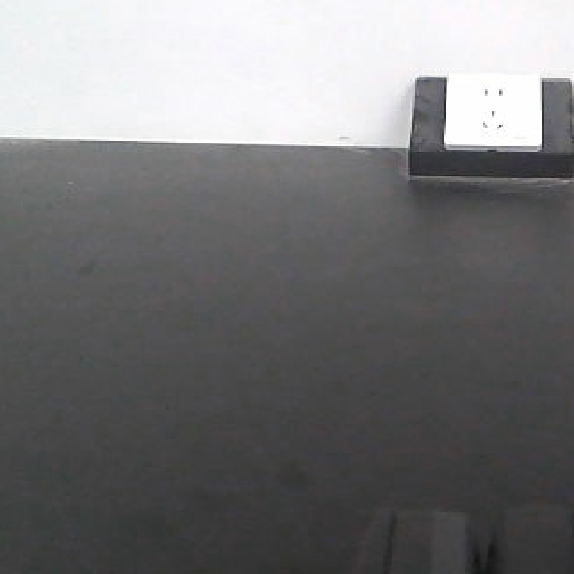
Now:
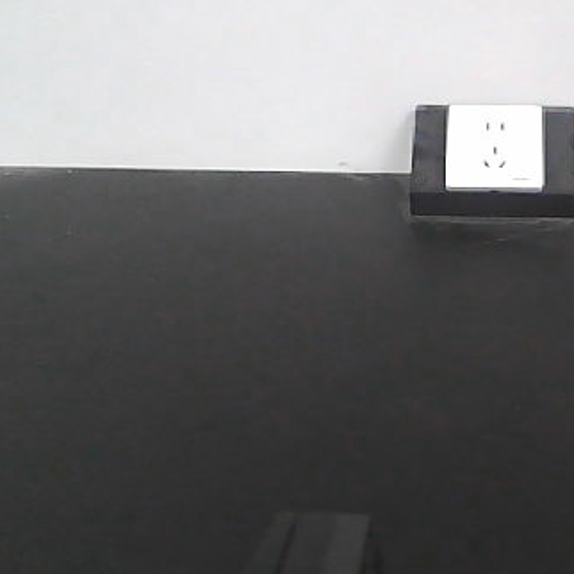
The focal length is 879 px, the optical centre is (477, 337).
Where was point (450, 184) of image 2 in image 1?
[448, 143]
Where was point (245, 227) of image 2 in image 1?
[245, 182]
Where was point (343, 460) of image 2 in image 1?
[338, 343]
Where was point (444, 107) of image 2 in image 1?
[444, 78]
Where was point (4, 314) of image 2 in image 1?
[1, 238]
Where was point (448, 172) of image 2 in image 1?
[447, 132]
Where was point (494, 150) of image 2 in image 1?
[492, 113]
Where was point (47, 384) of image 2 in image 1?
[40, 286]
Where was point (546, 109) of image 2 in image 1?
[544, 80]
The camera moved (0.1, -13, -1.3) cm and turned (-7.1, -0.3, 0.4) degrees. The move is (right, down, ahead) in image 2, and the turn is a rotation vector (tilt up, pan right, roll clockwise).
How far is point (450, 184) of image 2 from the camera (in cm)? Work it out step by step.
Match in image 1: (448, 143)
Lens distortion: small
Corrected for the turn = (448, 143) rotated by (7.1, 0.3, -0.4) degrees = (450, 25)
Parallax in y = 25 - 184 = -159 px
Pixels from centre = 25 - 337 = -312 px
Depth = (focal length * move down - pixels from centre * move ahead) / parallax = (879 * (-13) - (-312) * (-1.3)) / (-159) = (-11427 - 405.6) / (-159) = -11832.6 / (-159) = 74.4 cm
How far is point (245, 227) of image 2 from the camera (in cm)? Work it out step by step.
Match in image 1: (245, 182)
Lens distortion: small
Corrected for the turn = (245, 182) rotated by (7.1, 0.3, -0.4) degrees = (242, 69)
Parallax in y = 69 - 227 = -158 px
Pixels from centre = 69 - 337 = -268 px
Depth = (focal length * move down - pixels from centre * move ahead) / parallax = (879 * (-13) - (-268) * (-1.3)) / (-158) = (-11427 - 348.4) / (-158) = -11775.4 / (-158) = 74.5 cm
